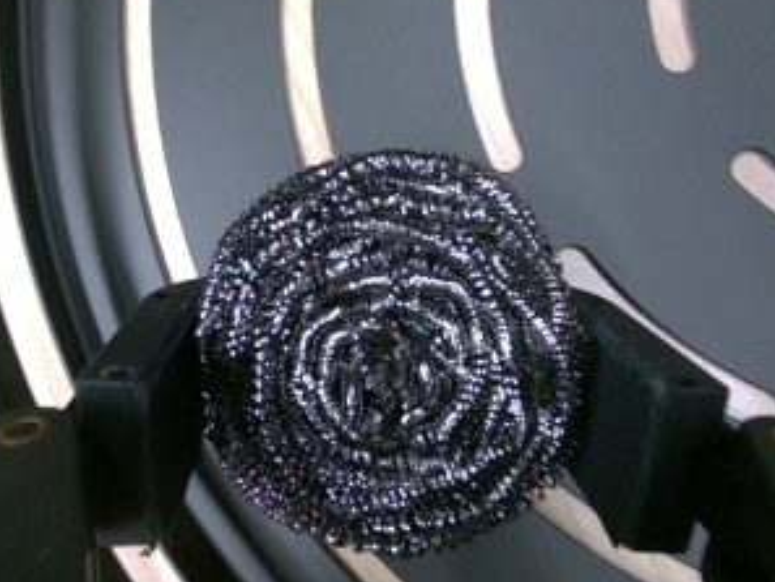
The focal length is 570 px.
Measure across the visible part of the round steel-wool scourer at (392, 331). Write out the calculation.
True span ≈ 5.1 cm
Endpoints: (392, 152), (392, 551)
Span in the image = 551 − 152 = 399 px
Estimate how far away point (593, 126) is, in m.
0.125
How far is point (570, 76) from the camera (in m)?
0.125
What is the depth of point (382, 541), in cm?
7.3
